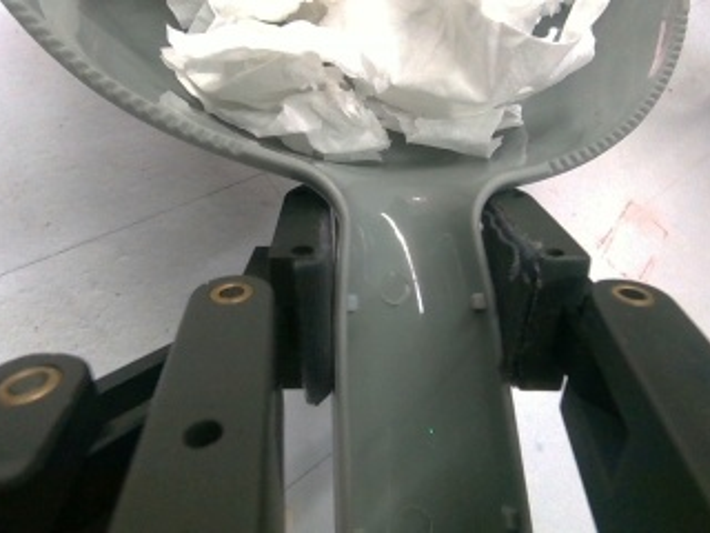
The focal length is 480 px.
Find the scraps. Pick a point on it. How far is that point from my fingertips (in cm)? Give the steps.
Where the fingertips would meet: at (394, 245), depth ≈ 10.8 cm
Scraps: at (369, 67), depth ≈ 10.1 cm
Forward = object depth − fingertip depth = 10.1 − 10.8 = -0.7 cm
Right of the fingertips ≈ -0.5 cm
Down from the fingertips ≈ -3.7 cm
Distance = √(forward² + right² + down²) = √((-0.7)² + (-0.5)² + (-3.7)²) = 3.8 cm
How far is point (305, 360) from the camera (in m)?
0.078
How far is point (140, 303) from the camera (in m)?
0.141
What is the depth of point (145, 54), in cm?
10.1
